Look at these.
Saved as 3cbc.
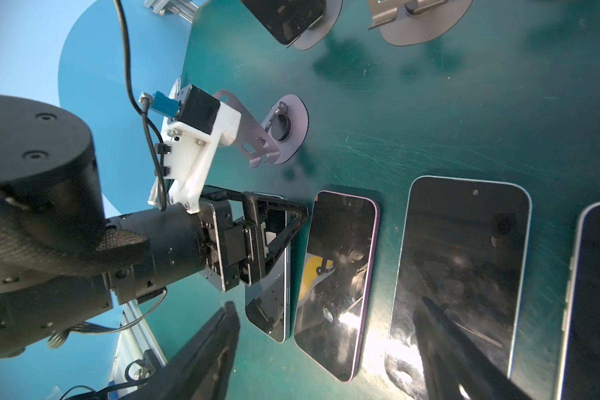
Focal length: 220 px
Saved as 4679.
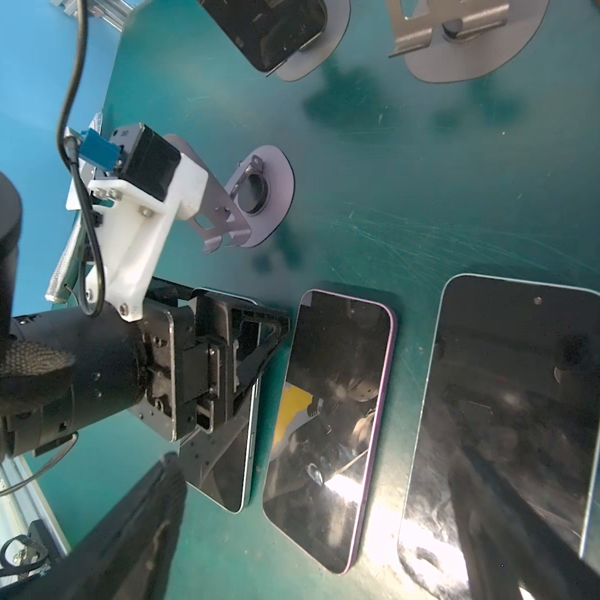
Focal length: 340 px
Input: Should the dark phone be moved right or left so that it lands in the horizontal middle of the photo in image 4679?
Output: left
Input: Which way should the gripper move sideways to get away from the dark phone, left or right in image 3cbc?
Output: left
